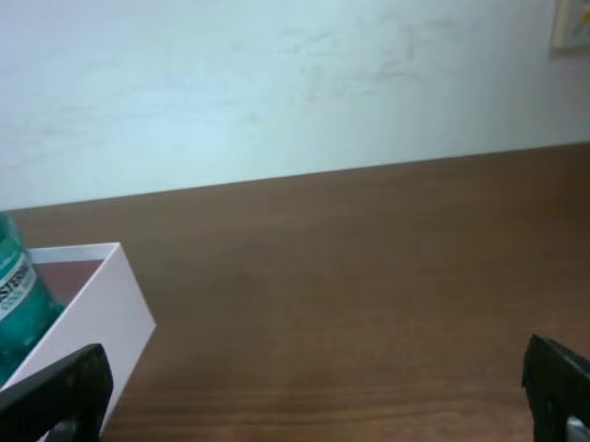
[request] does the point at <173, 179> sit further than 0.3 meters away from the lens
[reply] yes
